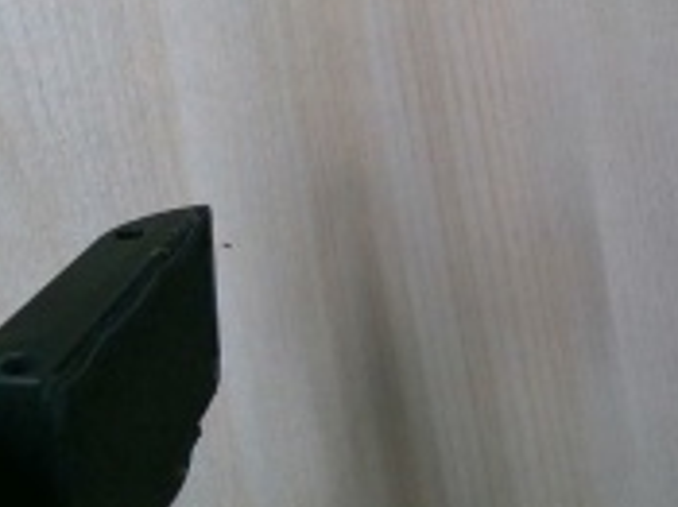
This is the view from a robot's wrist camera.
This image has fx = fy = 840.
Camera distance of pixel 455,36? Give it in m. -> Its depth is about 0.139 metres.
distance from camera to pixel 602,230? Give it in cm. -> It's about 14.0 centimetres away.
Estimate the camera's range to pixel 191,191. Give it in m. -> It's 0.142 metres away.
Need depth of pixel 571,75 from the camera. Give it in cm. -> 13.9 centimetres from the camera.
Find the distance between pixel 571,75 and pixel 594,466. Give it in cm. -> Estimated: 6.7 centimetres.
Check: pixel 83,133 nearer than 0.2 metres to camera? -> yes
